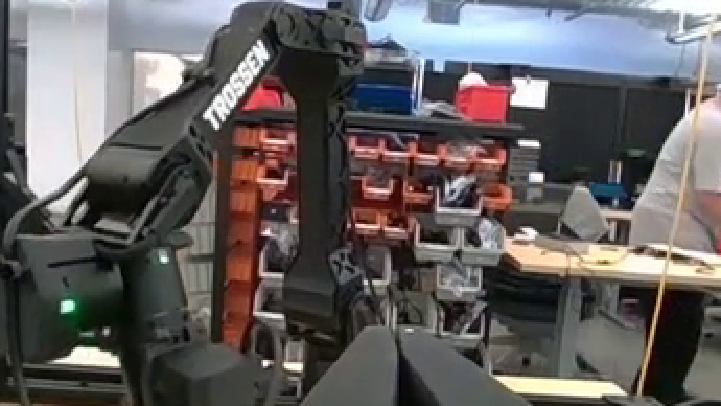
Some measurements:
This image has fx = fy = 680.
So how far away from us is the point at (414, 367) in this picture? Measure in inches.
3 inches
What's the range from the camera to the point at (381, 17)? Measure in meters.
4.93 meters
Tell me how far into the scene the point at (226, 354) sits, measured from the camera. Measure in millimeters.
436 millimeters
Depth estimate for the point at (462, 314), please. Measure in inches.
89 inches
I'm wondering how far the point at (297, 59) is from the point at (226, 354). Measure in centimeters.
29 centimeters
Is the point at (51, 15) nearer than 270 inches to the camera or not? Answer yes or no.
Yes
